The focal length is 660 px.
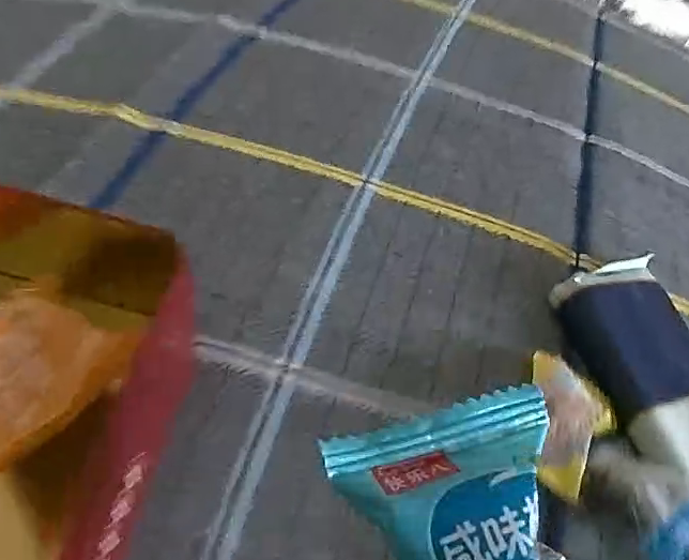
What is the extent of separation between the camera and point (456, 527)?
101mm

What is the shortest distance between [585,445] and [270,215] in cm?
15.9

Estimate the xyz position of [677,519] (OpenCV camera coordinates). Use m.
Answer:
(0.108, 0.076, 0.184)

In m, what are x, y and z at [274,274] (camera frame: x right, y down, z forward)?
(-0.028, -0.003, 0.260)

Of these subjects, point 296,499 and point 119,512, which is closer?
point 119,512

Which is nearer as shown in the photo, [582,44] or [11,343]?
[11,343]

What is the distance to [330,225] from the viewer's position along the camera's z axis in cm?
28.2

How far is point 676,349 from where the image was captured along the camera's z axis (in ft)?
0.809

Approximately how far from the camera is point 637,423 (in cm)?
22.3

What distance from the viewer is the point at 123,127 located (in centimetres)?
30.9

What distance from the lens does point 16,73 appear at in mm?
334

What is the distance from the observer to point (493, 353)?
24.9 centimetres

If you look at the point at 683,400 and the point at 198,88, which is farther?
the point at 198,88

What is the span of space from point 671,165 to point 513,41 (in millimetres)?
143

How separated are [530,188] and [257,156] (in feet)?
0.441

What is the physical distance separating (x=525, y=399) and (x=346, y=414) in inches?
4.91

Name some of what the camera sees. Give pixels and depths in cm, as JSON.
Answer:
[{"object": "light blue snack packet", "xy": [470, 519], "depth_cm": 10.1}, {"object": "orange packet", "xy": [31, 375], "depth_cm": 18.5}, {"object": "small yellow packet", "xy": [571, 423], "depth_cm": 20.8}]

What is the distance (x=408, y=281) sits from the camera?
267 mm
